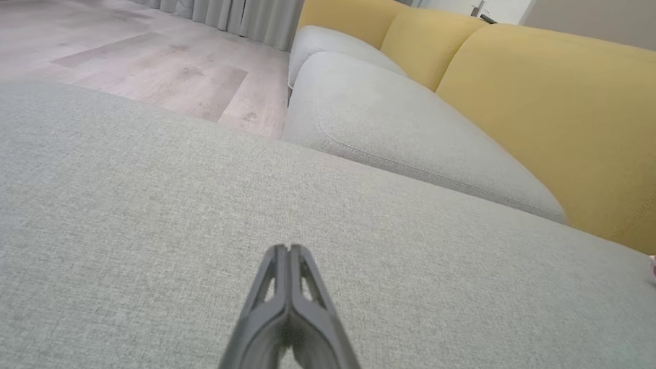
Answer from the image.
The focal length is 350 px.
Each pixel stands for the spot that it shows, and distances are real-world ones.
Input: What is the Euclidean distance between the point at <69, 12> and the point at <110, 310>?
Output: 272.6 cm
Input: Which sits in front relative to the camera, the point at <217, 288> or the point at <137, 159>?
Output: The point at <217, 288>
Input: From this vantage point, how far off is the point at <588, 79>?
Output: 92.3 cm
Input: The point at <110, 310> or the point at <94, 81>, farther from camera?
Output: The point at <94, 81>
Input: The point at <69, 12> nearer to the lens than the point at <462, 284>? Write 1 for yes and 0 for no.
Output: 0
Input: Please estimate how far the point at <462, 284> lies from the point at <137, 159>.
Output: 26.5 cm
Input: Find the distance between the point at <217, 288> and the point at <588, 79>.
Output: 104.7 cm
